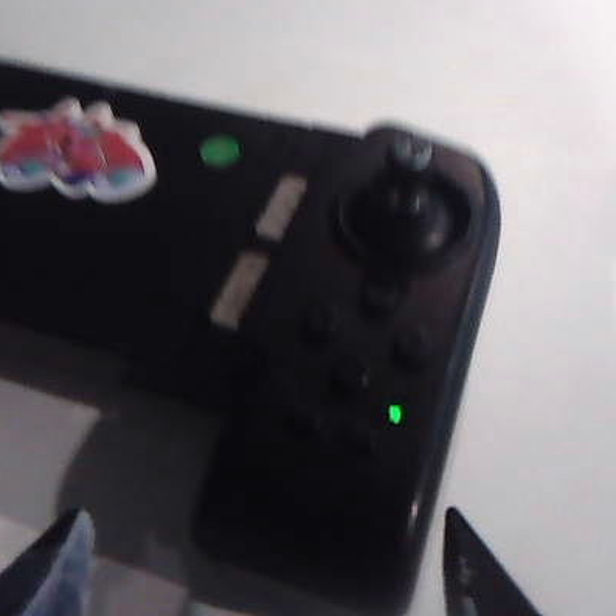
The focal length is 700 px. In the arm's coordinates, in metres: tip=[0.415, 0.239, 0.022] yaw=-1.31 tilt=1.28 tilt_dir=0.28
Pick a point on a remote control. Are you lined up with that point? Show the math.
Remote control: at (283, 275)
Going straight down, the gripper lands at: (282, 572)
Error right in the picture ≈ -0.003 m
Error up in the picture ≈ 0.057 m
Picture right, in the arm's axes = (cos(yaw), sin(yaw)) = (cos(-1.31), sin(-1.31)) = (0.258, -0.966)
Picture up, in the arm's axes = (-sin(yaw), cos(yaw)) = (0.966, 0.258)
Move = error right × picture right + error up × picture up = -0.003 × (0.258, -0.966) + 0.057 × (0.966, 0.258) = (0.054, 0.018) m
New position = tip + move = (0.415, 0.239) + (0.054, 0.018) = (0.469, 0.257) m
Length of the move = √(0.054² + 0.018²) = 0.057 m
Lined up (within 0.02 m)? 0.057 ≥ 0.02, so no
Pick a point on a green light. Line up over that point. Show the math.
Green light: at (221, 149)
Going straight down, the gripper lands at: (282, 572)
Error right in the picture ≈ -0.023 m
Error up in the picture ≈ 0.101 m
Picture right, in the arm's axes = (cos(yaw), sin(yaw)) = (cos(-1.31), sin(-1.31)) = (0.258, -0.966)
Picture up, in the arm's axes = (-sin(yaw), cos(yaw)) = (0.966, 0.258)
Move = error right × picture right + error up × picture up = -0.023 × (0.258, -0.966) + 0.101 × (0.966, 0.258) = (0.092, 0.048) m
New position = tip + move = (0.415, 0.239) + (0.092, 0.048) = (0.507, 0.287) m
Length of the move = √(0.092² + 0.048²) = 0.104 m
Lined up before the move (within 0.02 m)? 0.104 ≥ 0.02, so no
